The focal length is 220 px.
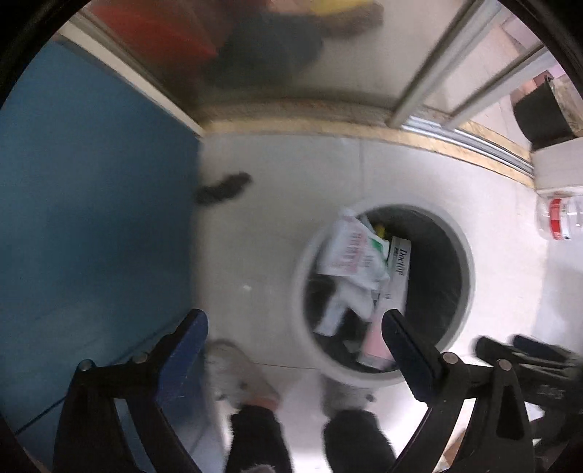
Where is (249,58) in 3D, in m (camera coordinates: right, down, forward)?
(-0.079, -0.343, 0.295)

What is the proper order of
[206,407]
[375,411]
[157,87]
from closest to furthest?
[157,87], [206,407], [375,411]

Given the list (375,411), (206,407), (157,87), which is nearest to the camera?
(157,87)

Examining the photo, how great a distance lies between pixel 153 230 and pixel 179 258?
3.69 inches

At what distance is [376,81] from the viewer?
33.2 cm

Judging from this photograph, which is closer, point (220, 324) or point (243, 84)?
point (243, 84)

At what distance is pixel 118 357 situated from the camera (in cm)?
19.0

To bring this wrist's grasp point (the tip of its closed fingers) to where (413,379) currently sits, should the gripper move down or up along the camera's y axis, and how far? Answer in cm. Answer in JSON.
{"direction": "down", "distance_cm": 2.1}

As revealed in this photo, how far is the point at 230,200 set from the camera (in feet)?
1.728

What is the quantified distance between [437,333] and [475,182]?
493mm

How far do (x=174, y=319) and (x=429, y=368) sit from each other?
1.276 ft

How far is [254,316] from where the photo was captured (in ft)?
1.772

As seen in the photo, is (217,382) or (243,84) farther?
(217,382)

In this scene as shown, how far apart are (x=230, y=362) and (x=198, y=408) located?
175mm

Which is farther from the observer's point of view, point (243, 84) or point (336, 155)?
point (336, 155)

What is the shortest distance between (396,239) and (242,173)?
1.219ft

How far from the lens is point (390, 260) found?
0.325 m

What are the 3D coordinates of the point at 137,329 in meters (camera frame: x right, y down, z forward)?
(-0.215, 0.117, 0.239)

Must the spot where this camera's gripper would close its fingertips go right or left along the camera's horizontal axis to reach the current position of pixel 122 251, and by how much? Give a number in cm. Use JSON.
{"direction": "left", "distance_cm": 20.9}

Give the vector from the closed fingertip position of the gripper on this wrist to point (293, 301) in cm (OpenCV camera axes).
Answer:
(0.1, 3.1, 13.1)

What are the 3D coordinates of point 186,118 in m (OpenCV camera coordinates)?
(-0.188, -0.223, 0.312)

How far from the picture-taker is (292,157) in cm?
50.9

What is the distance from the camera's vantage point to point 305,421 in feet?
1.816

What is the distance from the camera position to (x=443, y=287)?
280 millimetres

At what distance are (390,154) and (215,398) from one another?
859 mm

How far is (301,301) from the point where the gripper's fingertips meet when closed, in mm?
134

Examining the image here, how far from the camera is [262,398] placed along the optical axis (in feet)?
1.730
